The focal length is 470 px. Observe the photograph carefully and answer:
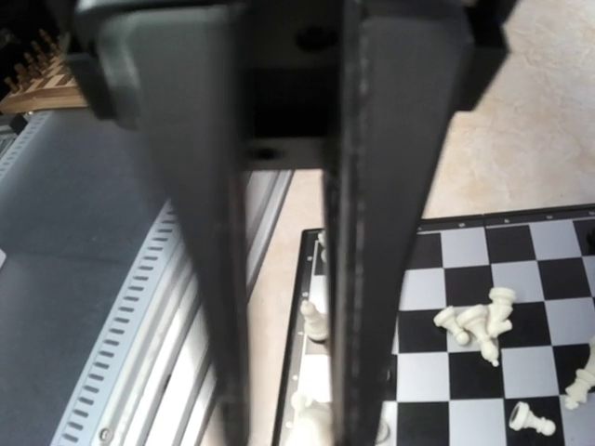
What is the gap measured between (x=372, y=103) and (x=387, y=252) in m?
0.024

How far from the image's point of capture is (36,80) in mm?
781

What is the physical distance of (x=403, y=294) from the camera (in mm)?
318

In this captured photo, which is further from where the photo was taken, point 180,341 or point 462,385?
point 180,341

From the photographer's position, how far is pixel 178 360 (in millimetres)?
358

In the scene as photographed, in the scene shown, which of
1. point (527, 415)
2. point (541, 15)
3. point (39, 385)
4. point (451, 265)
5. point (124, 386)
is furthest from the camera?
point (541, 15)

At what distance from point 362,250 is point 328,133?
51mm

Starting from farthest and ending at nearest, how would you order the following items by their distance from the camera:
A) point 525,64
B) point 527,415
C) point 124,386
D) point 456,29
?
point 525,64 → point 124,386 → point 527,415 → point 456,29

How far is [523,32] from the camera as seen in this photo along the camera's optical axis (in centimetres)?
48.4

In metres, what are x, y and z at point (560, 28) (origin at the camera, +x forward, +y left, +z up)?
(0.471, -0.302, 0.220)

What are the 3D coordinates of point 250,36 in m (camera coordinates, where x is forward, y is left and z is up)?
(0.082, 0.008, 0.034)

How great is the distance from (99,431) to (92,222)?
238 mm

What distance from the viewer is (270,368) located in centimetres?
33.2

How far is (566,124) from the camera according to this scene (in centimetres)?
38.6

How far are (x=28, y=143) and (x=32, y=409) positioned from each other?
1.487 ft

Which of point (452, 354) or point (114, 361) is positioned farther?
point (114, 361)

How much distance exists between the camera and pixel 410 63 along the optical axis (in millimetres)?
73

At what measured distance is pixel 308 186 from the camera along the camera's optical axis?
0.433 metres

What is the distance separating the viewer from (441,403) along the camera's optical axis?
265mm

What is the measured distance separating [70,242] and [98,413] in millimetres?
209

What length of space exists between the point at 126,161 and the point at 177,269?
19.9cm

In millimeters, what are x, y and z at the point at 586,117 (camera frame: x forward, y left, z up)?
(383, -265, 96)

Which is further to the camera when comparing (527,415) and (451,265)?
(451,265)
